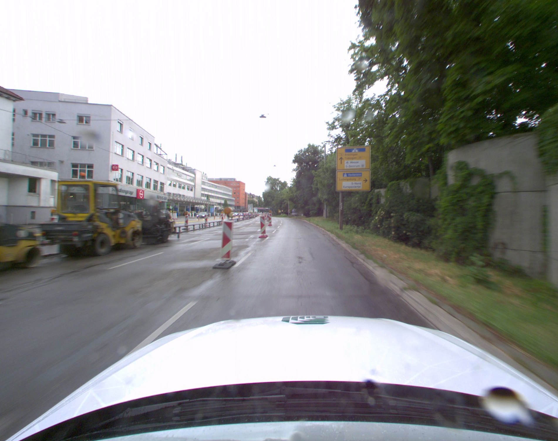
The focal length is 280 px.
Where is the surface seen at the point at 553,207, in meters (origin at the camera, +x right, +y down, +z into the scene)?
(5.66, -0.27, 5.39)

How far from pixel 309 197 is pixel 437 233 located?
48.6 metres

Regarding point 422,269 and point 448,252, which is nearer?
point 422,269

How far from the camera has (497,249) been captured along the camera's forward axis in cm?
737

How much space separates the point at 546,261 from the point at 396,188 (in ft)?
37.1

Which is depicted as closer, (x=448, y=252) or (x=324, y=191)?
(x=448, y=252)

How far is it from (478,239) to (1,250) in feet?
42.5

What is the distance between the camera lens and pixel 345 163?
1910 centimetres

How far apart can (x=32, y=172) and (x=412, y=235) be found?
116 feet

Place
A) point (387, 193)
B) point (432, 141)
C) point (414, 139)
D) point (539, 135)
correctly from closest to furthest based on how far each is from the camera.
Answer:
point (539, 135) → point (432, 141) → point (414, 139) → point (387, 193)

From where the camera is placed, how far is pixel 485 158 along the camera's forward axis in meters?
7.58

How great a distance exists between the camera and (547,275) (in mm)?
5972

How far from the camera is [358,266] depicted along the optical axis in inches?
293

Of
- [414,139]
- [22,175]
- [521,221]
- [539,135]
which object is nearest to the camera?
[539,135]

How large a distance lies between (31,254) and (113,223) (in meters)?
2.94

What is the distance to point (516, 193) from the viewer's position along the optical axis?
6.95 metres

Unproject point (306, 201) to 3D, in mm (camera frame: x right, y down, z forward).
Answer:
(5865, -3860, 56683)

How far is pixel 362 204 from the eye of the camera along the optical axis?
2530 cm

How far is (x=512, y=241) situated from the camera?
23.2ft

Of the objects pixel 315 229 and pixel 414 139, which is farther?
pixel 315 229

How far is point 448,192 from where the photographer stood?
28.8ft

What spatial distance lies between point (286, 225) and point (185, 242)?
16199mm

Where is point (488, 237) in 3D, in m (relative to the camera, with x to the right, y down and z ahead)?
(5.91, 0.48, 7.56)
